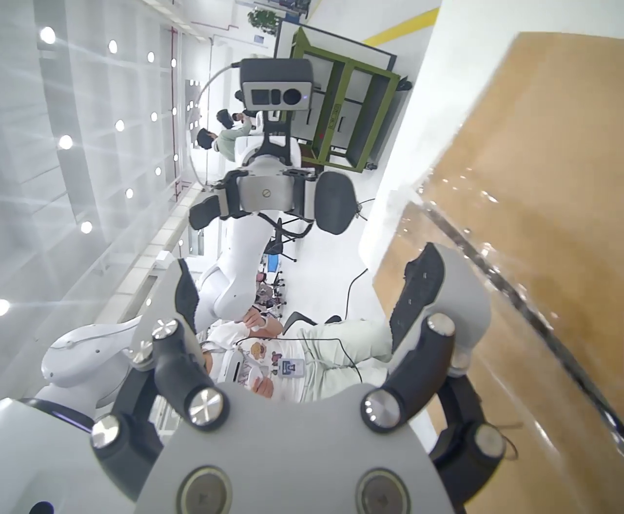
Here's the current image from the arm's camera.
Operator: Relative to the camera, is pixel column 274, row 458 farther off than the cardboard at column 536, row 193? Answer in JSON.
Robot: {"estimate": false}
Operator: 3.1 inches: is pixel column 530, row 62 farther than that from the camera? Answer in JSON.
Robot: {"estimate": true}
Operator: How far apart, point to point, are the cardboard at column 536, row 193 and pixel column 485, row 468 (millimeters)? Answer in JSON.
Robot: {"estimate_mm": 125}
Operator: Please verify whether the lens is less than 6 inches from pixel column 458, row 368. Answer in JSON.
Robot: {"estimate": true}
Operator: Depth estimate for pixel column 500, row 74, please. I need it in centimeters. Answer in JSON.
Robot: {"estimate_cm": 13.1}
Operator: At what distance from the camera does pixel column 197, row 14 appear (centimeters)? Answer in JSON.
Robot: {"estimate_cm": 488.6}
